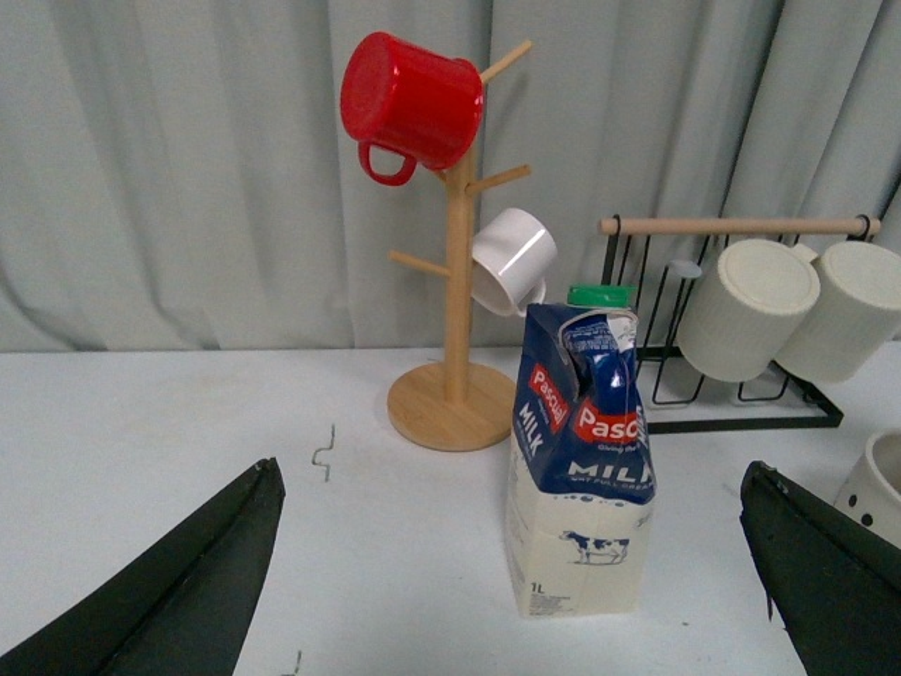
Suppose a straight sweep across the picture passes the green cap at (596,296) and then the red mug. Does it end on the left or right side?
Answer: left
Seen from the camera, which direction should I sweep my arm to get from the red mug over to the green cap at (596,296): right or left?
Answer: right
